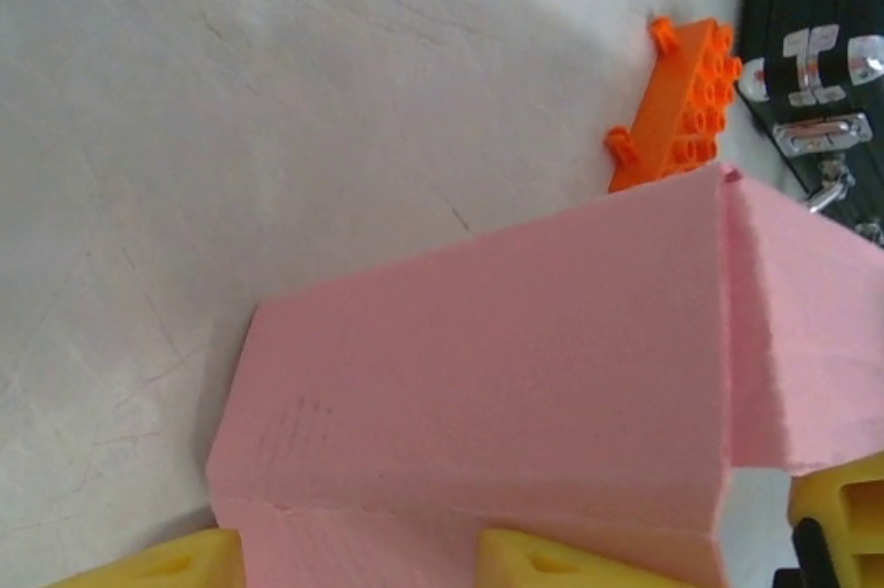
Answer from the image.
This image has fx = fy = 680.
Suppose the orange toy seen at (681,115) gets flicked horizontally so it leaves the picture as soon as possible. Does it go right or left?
right
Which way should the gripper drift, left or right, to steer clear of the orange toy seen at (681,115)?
left
